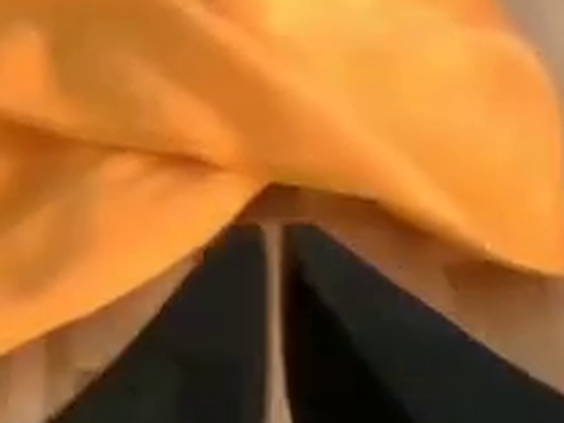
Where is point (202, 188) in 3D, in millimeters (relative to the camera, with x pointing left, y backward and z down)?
(26, -280, -8)

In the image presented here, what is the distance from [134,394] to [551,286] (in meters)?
0.27

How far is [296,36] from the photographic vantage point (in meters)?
0.31

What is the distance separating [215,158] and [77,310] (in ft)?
0.22

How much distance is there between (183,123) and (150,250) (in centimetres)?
4.4

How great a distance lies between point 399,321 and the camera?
8.1 cm

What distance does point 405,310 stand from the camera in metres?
0.08

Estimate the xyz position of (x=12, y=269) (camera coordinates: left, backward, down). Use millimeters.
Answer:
(78, -250, 17)

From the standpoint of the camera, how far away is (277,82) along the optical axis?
283 mm

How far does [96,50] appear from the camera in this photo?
11.44 inches

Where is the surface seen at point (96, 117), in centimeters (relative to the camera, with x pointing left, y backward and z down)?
(6.1, -28.3, -3.1)

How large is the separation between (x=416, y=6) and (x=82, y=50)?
0.450 feet

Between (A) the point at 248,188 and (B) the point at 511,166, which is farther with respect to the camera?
(B) the point at 511,166

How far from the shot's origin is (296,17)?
317 millimetres

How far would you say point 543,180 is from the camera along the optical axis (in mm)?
323

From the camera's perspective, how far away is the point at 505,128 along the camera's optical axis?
32.6cm

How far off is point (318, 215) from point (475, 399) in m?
0.24

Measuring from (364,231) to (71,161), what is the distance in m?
0.10

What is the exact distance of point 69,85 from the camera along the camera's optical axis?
288 mm
